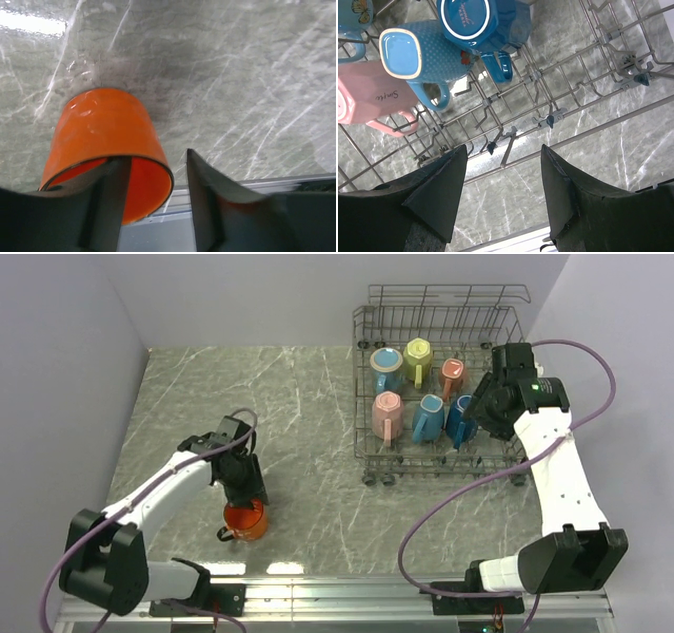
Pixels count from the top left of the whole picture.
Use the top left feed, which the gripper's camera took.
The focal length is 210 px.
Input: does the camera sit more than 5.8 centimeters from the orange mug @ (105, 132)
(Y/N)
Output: Y
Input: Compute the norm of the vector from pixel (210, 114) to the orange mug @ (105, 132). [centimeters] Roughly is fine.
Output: 14
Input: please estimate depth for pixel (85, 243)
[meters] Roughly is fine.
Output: 0.07
